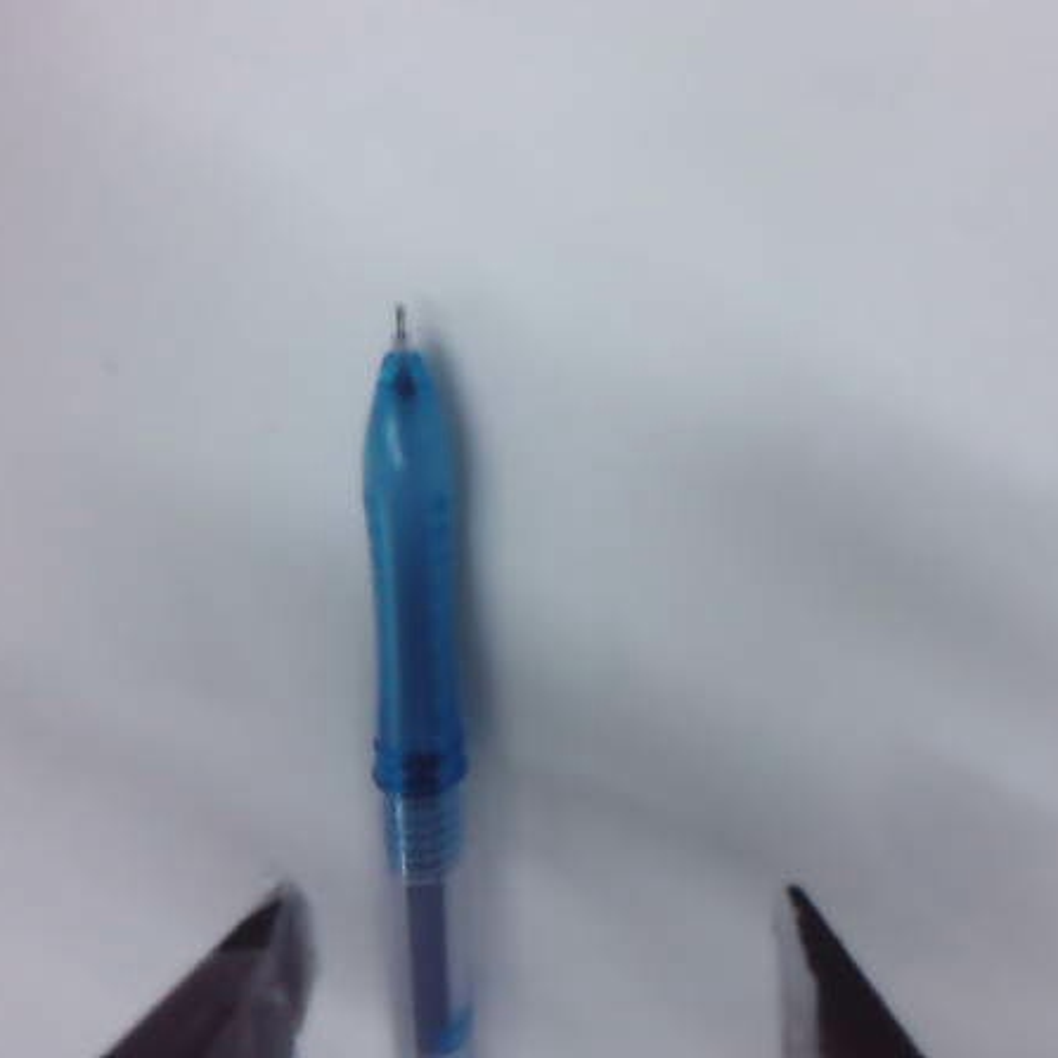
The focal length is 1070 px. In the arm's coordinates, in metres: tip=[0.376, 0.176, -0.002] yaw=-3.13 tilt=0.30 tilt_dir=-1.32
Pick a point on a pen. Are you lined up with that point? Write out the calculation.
Pen: pixel (405, 467)
Going straight down, the gripper lands at: (600, 700)
Gap right in the image ≈ -0.021 m
Gap up in the image ≈ 0.032 m
Image right, in the arm's axes = (cos(yaw), sin(yaw)) = (cos(-3.13), sin(-3.13)) = (-1.000, -0.012)
Image up, in the arm's axes = (-sin(yaw), cos(yaw)) = (0.012, -1.000)
Move = gap right × image right + gap up × image up = -0.021 × (-1.000, -0.012) + 0.032 × (0.012, -1.000) = (0.021, -0.032) m
Goal = tip + move = (0.376, 0.176) + (0.021, -0.032) = (0.397, 0.144) m
Distance to move = √(0.021² + (-0.032)²) = 0.038 m
Lined up (within 0.02 m)? 0.038 ≥ 0.02, so no
